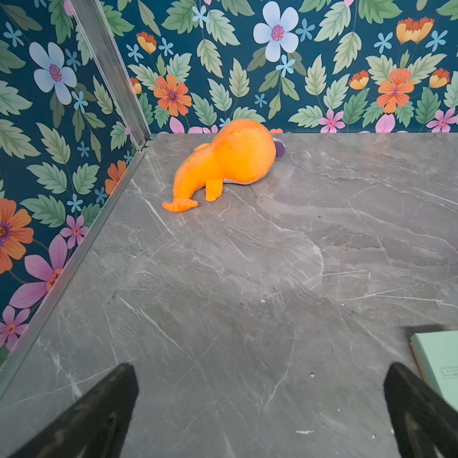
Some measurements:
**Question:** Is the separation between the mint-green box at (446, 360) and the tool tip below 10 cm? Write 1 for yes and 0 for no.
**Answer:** 0

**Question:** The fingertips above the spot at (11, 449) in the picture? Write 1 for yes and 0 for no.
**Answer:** 1

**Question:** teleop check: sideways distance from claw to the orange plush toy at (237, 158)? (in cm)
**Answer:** 4.7 left

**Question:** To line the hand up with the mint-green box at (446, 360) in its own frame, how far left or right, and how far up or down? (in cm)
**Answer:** 19.1 right / 14.9 down

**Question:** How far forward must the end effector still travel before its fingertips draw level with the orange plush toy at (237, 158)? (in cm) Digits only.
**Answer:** 38.5

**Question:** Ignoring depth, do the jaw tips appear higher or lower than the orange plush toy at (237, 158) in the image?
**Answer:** lower

